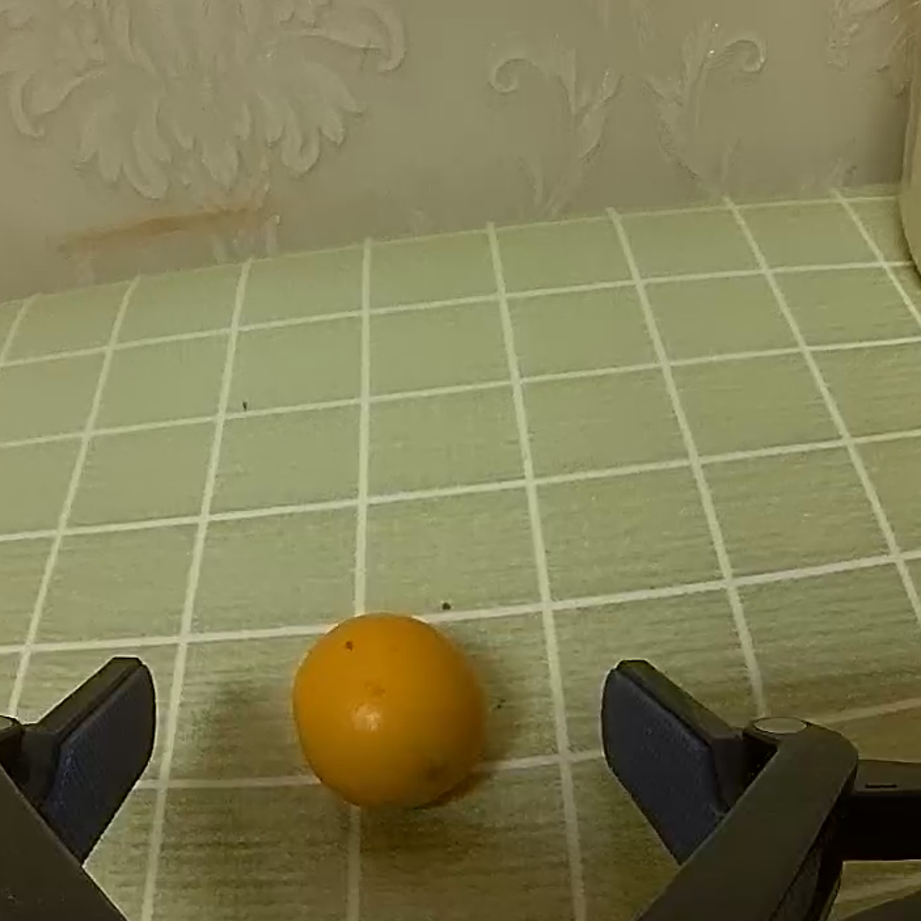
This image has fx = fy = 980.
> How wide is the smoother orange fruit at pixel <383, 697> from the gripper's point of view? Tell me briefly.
roughly 0.031 metres
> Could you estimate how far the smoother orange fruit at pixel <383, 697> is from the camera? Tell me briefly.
The smoother orange fruit at pixel <383, 697> sits about 0.149 metres away.
